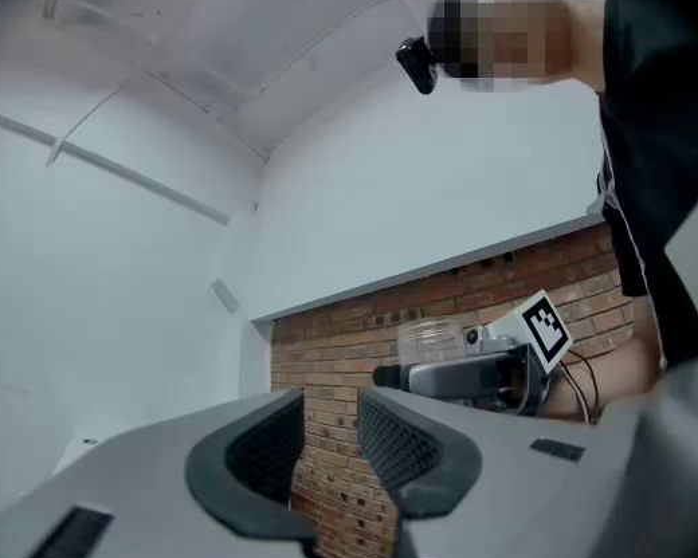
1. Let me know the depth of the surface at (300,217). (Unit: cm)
110.0
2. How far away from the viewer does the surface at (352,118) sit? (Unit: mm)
1190
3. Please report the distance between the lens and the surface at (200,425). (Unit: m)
0.055
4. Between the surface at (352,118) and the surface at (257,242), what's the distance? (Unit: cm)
106.8
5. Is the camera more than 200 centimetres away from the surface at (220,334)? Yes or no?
no
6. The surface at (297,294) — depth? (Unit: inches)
36.0
